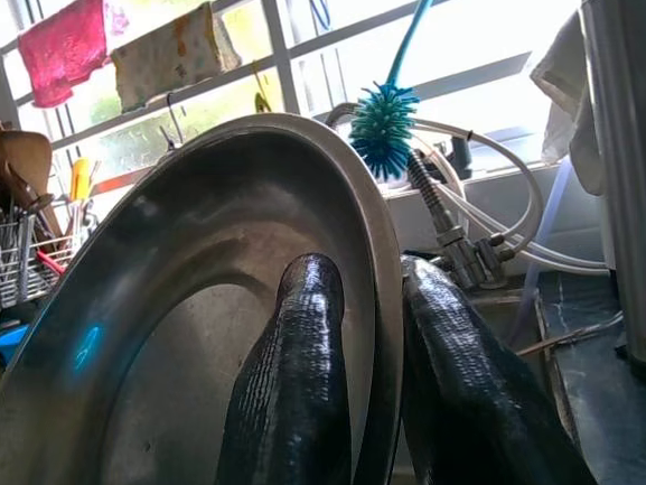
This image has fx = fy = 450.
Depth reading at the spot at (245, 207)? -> ~18.6 centimetres
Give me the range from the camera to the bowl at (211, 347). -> ~17.1 centimetres
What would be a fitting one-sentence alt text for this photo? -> Two shiny black gripper fingers hold the rim of a large metal basin at a sink beneath a bright window.
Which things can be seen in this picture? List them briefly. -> Metal basin, black gripper fingers, teal bristled brush, pink cloth, patterned cloth, dish rack, white hoses, window
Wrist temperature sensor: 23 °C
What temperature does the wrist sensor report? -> The wrist sensor reports 23 °C.
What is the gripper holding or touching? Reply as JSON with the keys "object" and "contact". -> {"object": "large metal basin", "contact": "rim between the two fingers"}
